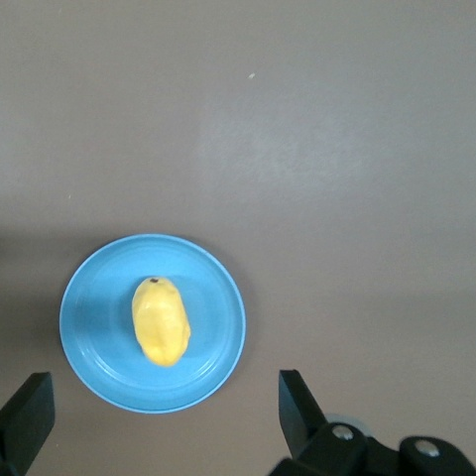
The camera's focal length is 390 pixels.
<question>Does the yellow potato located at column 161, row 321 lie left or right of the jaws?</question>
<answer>left</answer>
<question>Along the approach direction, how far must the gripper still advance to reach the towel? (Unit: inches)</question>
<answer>towel not visible</answer>
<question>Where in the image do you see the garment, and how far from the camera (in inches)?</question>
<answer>garment not visible</answer>
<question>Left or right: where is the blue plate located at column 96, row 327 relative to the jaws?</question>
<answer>left</answer>
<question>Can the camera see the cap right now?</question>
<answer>no</answer>
